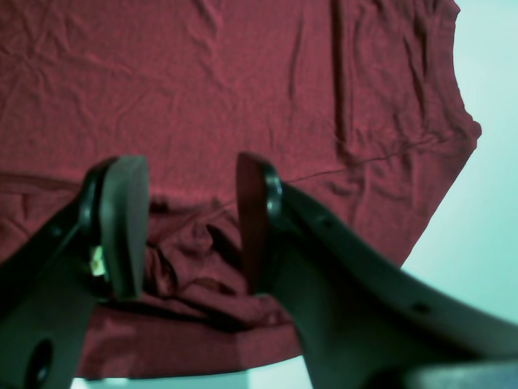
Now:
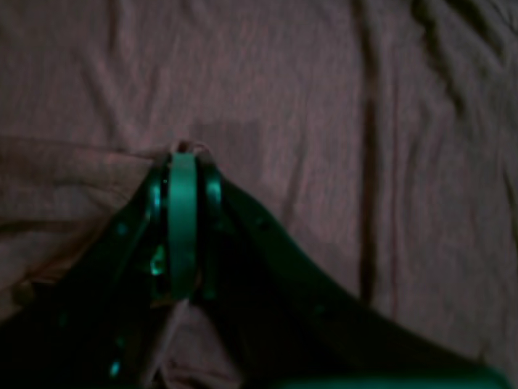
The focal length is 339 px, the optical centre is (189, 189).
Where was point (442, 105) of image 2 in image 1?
[371, 5]
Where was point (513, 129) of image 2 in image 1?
[408, 18]
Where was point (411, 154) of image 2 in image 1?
[355, 26]
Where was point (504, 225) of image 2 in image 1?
[405, 61]
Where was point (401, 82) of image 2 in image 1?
out of view
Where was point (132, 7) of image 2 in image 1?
out of view
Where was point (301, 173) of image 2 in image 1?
[299, 33]
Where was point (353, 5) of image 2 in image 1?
out of view
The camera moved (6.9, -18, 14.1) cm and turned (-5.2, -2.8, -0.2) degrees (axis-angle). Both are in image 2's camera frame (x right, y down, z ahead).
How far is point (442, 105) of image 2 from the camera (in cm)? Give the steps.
Same point in image 1: (371, 5)
Lens distortion: small
Without the rotation = (371, 5) rotated by (5.2, 2.8, 0.2) degrees = (405, -43)
Parallax in y = -43 - 105 = -148 px
Pixels from centre = -43 - 189 = -232 px
Depth = (focal length * move down - pixels from centre * move ahead) / parallax = (339 * (-18) - (-232) * 14.1) / (-148) = (-6102 - (-3271.2)) / (-148) = -2830.8 / (-148) = 19.1 cm
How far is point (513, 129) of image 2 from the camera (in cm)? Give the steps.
Same point in image 1: (408, 18)
Lens distortion: small
Without the rotation = (408, 18) rotated by (5.2, 2.8, 0.2) degrees = (446, -29)
Parallax in y = -29 - 129 = -158 px
Pixels from centre = -29 - 189 = -218 px
Depth = (focal length * move down - pixels from centre * move ahead) / parallax = (339 * (-18) - (-218) * 14.1) / (-158) = (-6102 - (-3073.8)) / (-158) = -3028.2 / (-158) = 19.2 cm
